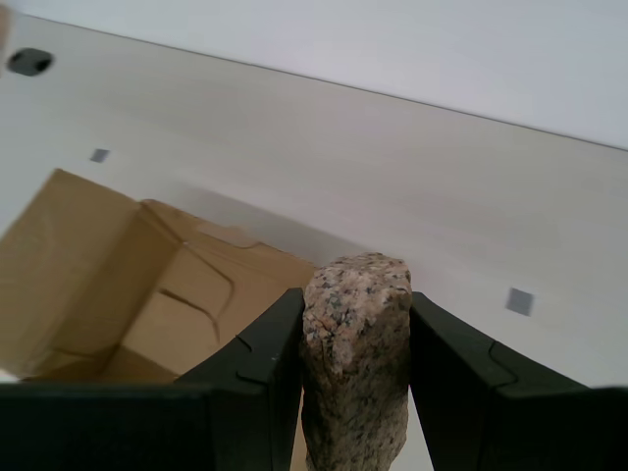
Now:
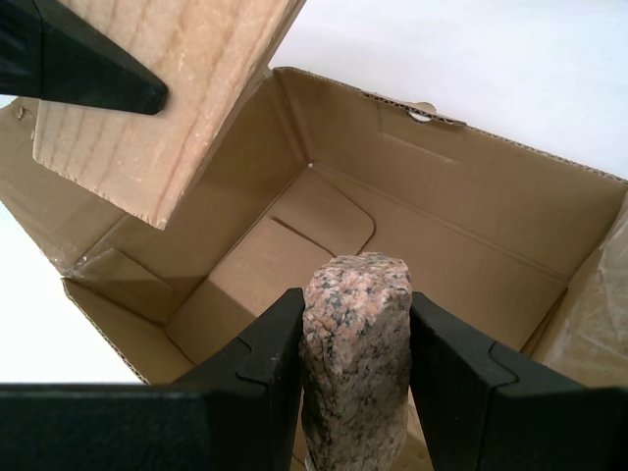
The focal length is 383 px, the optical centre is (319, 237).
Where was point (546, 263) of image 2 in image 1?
hidden
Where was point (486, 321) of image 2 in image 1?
hidden
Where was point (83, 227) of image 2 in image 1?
[26, 344]
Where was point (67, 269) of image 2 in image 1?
[20, 374]
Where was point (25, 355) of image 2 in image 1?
out of view
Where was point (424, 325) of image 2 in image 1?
on the gripper
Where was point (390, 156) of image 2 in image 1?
[230, 247]
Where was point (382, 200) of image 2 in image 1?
[236, 266]
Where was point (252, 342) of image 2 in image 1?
on the gripper
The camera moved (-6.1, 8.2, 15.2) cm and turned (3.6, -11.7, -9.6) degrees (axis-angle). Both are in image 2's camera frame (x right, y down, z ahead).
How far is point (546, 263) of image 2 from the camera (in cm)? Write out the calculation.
Match in image 1: hidden, so can't triangulate
Depth ≈ 24.3 cm
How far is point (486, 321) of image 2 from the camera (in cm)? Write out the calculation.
Match in image 1: hidden, so can't triangulate
Depth ≈ 24.8 cm
